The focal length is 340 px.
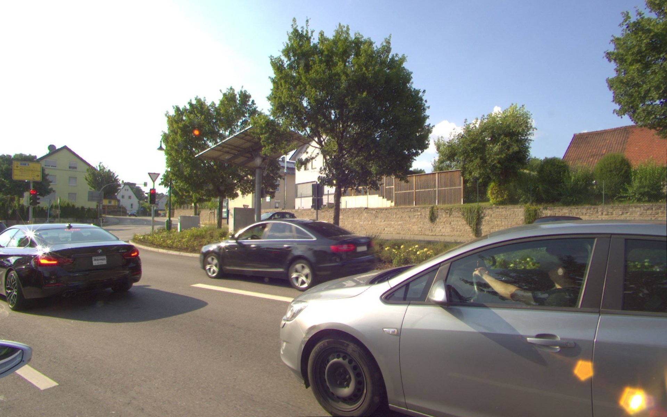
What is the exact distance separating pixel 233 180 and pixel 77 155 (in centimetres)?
5796

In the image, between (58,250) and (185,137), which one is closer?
(58,250)

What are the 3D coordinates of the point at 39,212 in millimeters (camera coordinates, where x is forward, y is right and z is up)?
(46258, -39919, 250)

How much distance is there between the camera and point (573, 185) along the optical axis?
18854 millimetres

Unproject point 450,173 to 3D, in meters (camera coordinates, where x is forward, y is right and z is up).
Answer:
(25.78, 8.83, 3.00)

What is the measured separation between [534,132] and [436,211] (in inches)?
296

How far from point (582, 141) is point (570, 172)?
22.0m

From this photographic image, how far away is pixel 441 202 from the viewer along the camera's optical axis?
26.3 m

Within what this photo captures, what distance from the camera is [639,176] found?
1718 cm

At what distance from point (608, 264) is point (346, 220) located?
29043mm

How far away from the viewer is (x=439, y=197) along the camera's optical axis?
86.8 feet

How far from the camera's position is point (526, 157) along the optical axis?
22150 mm

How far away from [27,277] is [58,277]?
463 mm

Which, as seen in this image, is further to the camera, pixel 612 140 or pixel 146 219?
pixel 146 219

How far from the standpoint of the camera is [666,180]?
54.7ft

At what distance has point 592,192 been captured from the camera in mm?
18655

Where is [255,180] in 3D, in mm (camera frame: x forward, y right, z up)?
(19512, -4503, 1887)

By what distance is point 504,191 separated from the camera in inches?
870

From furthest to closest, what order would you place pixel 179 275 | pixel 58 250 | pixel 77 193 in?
pixel 77 193, pixel 179 275, pixel 58 250

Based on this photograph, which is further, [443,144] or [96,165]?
[96,165]

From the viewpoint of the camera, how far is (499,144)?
1956cm

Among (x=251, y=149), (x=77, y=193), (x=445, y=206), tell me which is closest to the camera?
(x=251, y=149)

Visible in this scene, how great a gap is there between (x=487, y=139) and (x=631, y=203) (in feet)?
29.5
